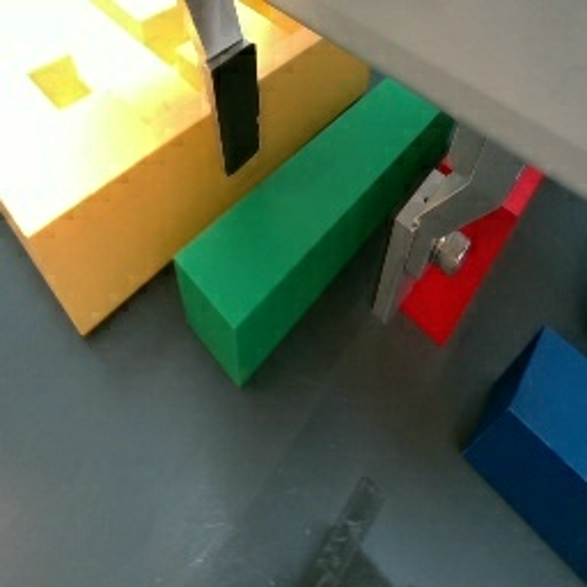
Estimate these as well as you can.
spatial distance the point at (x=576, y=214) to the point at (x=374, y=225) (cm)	13.7
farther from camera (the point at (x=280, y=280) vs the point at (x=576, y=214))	point at (x=576, y=214)
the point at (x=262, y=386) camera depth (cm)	16.0
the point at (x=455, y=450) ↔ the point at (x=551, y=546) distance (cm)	4.0
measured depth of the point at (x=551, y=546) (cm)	13.5
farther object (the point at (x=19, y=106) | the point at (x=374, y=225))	point at (x=374, y=225)
